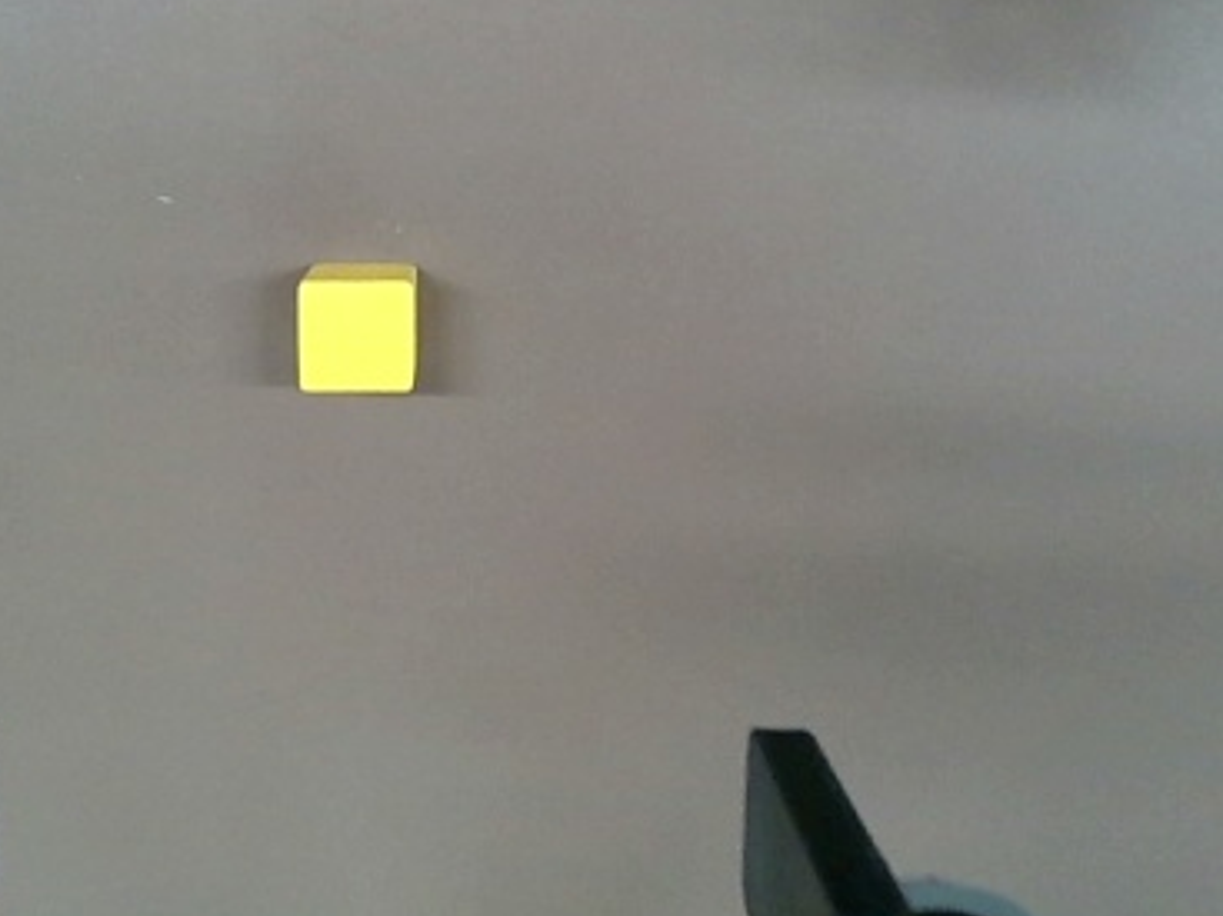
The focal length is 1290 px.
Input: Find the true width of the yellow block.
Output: around 5.0 centimetres
